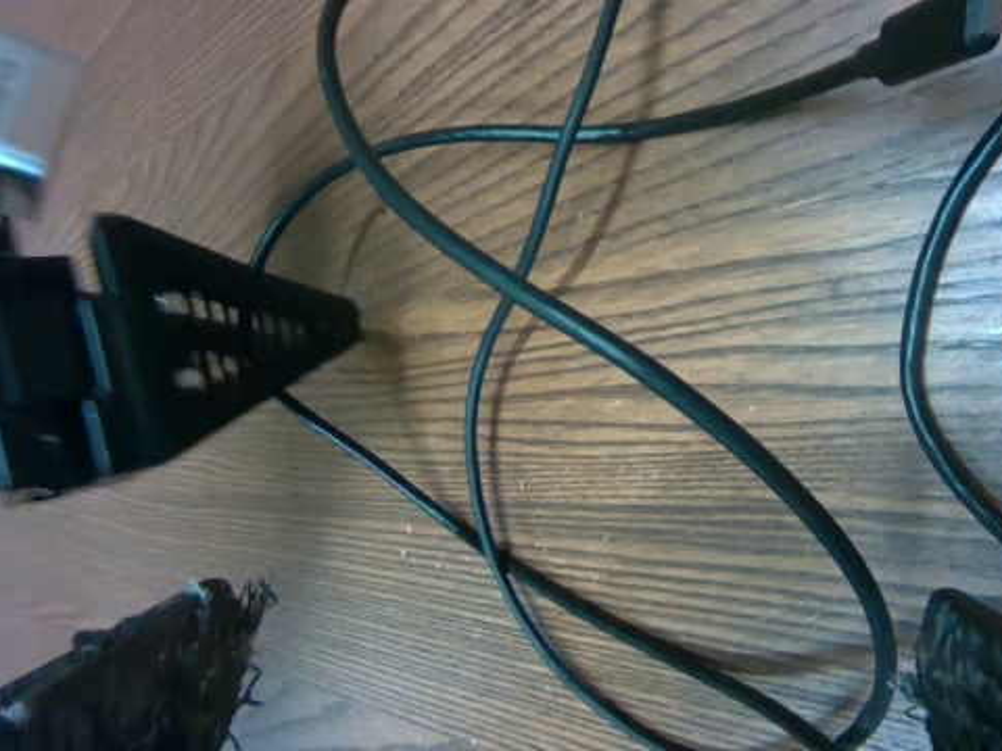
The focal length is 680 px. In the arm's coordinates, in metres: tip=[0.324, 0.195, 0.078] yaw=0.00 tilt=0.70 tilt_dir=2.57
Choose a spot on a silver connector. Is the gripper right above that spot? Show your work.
Silver connector: pixel (3, 111)
Where the gripper would land: (802, 495)
Offset right in the image: about -0.188 m
Offset up in the image: about 0.099 m
Image right, in the arm's axes = (cos(yaw), sin(yaw)) = (cos(0.00), sin(0.00)) = (1.000, 0.000)
Image up, in the arm's axes = (-sin(yaw), cos(yaw)) = (0.000, 1.000)
Move = offset right * image right + offset up * image up = -0.188 * (1.000, 0.000) + 0.099 * (0.000, 1.000) = (-0.188, 0.099) m
Target = tip + move = (0.324, 0.195) + (-0.188, 0.099) = (0.136, 0.294) m
Length of the move = sqrt((-0.188)^2 + 0.099^2) = 0.212 m
Lined up (within 0.02 m)? 0.212 >= 0.02, so no
